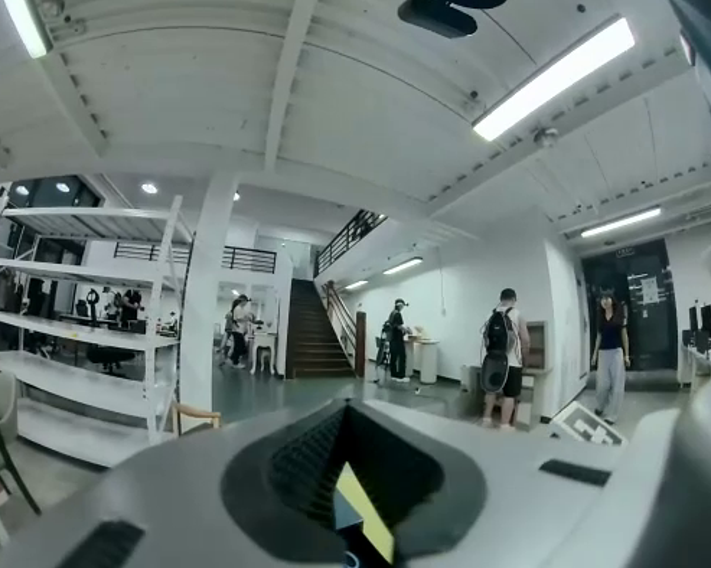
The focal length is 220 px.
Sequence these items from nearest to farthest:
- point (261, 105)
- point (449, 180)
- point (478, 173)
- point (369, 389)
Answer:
point (261, 105) → point (478, 173) → point (449, 180) → point (369, 389)

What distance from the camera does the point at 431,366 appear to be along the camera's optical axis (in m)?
3.514

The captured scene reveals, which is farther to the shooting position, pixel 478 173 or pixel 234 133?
pixel 478 173

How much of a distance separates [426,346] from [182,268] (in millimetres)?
6309

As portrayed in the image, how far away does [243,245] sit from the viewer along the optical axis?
6154 mm

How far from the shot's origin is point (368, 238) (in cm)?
416.4

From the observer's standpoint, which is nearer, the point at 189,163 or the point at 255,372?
the point at 189,163

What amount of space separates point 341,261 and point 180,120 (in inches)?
156.20

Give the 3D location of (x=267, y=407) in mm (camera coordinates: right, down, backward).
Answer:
(-921, 1304, -1987)

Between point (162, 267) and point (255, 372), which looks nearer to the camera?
point (162, 267)

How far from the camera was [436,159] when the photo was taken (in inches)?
78.68

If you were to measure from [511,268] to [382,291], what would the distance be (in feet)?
10.487

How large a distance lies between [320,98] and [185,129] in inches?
51.11

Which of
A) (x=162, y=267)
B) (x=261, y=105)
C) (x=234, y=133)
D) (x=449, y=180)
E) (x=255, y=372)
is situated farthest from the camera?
(x=255, y=372)

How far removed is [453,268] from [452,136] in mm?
2500

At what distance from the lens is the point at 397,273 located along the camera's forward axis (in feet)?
16.934

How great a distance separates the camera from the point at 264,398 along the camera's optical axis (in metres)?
2.230

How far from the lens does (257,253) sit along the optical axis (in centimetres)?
596.8

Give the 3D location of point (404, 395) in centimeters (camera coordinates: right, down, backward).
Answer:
(68.7, 152.9, -274.3)

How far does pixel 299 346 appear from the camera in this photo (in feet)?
13.016

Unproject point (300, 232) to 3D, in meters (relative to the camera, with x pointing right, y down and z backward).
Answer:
(-1.472, -1.399, -5.698)

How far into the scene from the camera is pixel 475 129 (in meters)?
1.195

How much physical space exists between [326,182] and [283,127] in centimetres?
72.6
